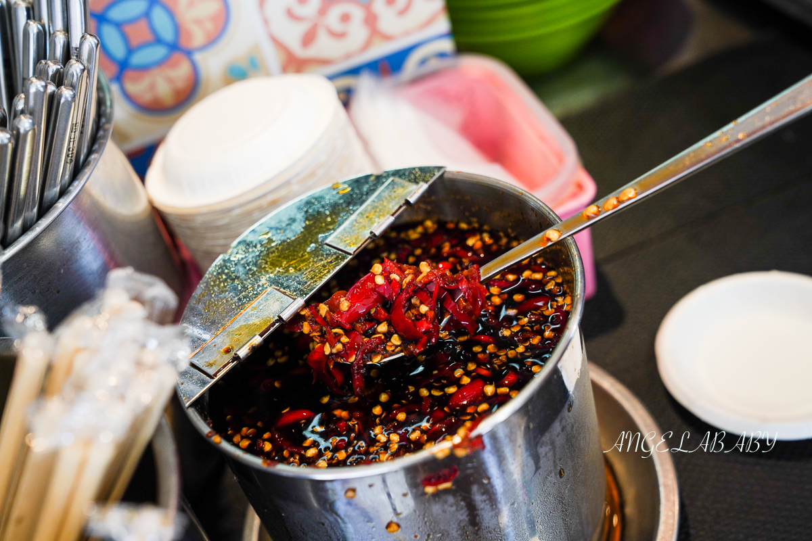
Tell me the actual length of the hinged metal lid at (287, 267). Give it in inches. 5.5 inches
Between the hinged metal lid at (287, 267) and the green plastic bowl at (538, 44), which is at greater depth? the green plastic bowl
